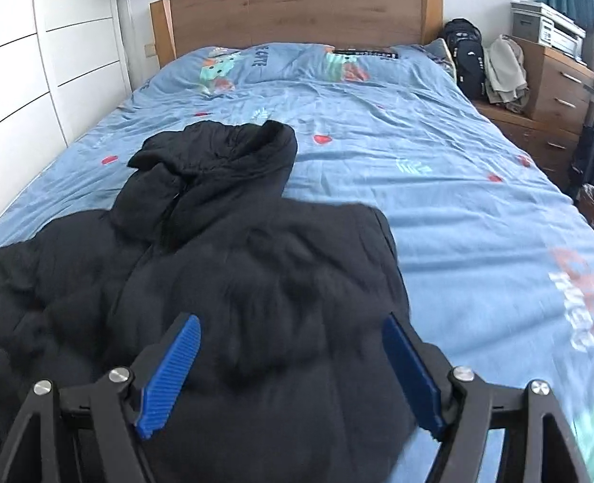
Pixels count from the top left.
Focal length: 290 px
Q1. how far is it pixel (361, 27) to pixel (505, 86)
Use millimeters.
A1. 789 millimeters

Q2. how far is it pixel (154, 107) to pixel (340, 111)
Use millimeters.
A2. 672 millimeters

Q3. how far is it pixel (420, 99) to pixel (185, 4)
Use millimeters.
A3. 1304 millimeters

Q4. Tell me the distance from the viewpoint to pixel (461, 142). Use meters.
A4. 0.607 meters

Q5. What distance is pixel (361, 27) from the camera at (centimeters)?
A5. 116.0 centimeters

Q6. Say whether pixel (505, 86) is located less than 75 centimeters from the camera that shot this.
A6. No

